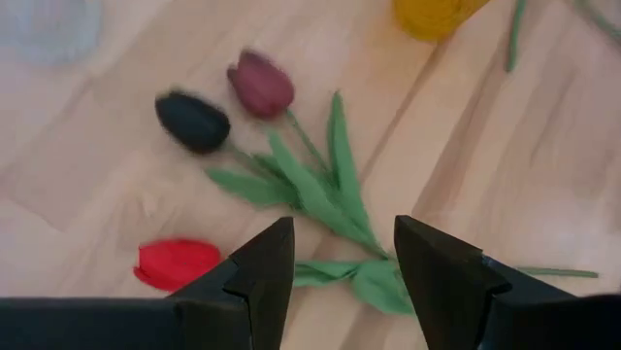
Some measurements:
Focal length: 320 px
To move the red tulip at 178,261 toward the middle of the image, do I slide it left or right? Right
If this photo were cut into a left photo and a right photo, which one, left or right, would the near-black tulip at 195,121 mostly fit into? Left
